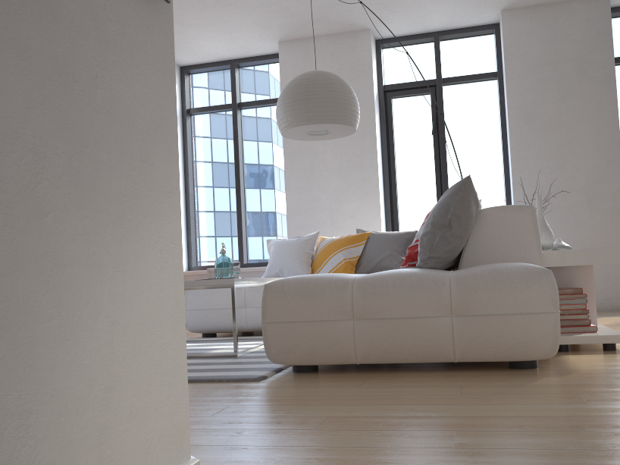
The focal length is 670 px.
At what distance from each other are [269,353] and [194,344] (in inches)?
74.1

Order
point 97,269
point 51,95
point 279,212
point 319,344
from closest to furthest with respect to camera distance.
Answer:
point 51,95
point 97,269
point 319,344
point 279,212

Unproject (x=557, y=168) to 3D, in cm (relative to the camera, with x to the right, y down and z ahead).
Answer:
(238, -62, 650)

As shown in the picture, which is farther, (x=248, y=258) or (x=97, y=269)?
(x=248, y=258)

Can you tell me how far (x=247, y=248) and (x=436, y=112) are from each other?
2573 millimetres

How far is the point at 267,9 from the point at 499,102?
2580 mm

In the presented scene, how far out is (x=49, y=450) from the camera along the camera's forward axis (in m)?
0.80

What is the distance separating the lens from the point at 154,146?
44.2 inches

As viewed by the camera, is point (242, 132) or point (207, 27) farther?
point (242, 132)

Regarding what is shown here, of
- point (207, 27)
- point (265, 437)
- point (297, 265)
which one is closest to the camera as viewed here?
point (265, 437)

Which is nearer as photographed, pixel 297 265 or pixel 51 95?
pixel 51 95

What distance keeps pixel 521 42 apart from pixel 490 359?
4780 mm

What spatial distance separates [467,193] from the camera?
3084 mm

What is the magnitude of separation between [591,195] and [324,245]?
2.65 meters

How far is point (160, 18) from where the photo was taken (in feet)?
3.88

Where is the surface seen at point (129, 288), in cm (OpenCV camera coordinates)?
(-27, 8, 101)

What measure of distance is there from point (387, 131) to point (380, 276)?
469 centimetres

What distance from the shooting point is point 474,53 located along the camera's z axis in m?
7.21

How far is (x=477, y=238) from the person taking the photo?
3252mm

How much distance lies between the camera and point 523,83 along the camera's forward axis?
21.7 feet

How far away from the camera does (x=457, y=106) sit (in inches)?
284

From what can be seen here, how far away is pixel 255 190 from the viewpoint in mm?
7710

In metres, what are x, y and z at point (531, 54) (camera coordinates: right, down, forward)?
(2.16, -1.73, 6.62)
